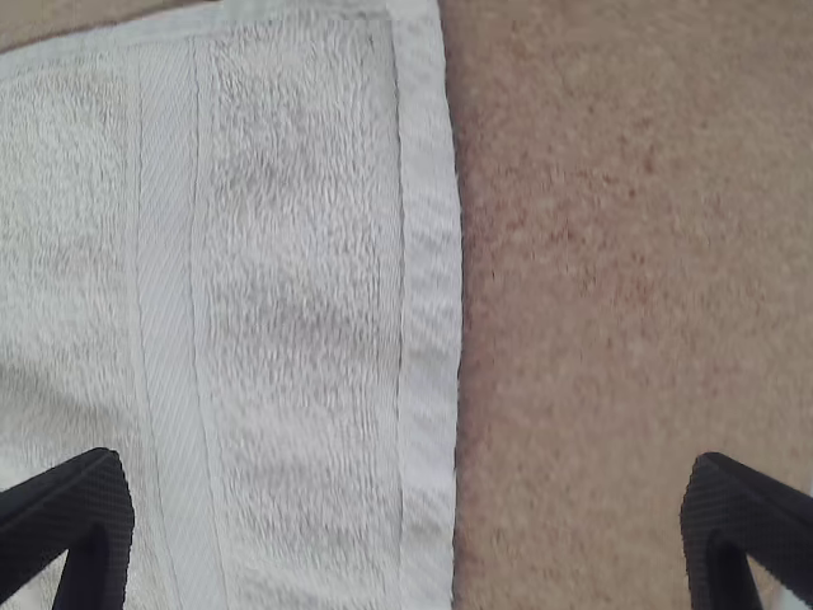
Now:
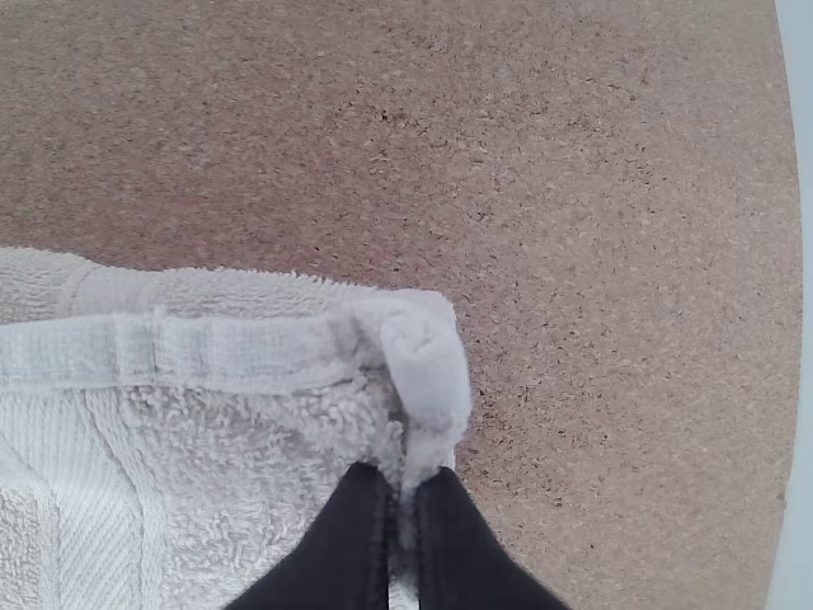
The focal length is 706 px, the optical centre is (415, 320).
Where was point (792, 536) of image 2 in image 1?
out of view
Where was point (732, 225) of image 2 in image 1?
[745, 342]
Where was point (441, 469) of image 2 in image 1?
on the gripper
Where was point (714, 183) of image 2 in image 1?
[729, 295]
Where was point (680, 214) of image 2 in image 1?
[681, 335]
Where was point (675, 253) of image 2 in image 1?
[671, 380]
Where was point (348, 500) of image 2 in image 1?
on the gripper
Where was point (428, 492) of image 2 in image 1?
on the gripper
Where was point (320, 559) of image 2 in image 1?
on the gripper
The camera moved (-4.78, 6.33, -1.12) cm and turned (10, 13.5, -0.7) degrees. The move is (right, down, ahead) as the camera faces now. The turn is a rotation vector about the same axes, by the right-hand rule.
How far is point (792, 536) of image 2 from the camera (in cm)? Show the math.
Same point in image 1: out of view, so can't triangulate
Depth by eye ≈ 18.3 cm
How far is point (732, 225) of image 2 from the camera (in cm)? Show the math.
Same point in image 1: (745, 342)
Lens distortion: too large to triangulate
Depth by eye ≈ 18.3 cm
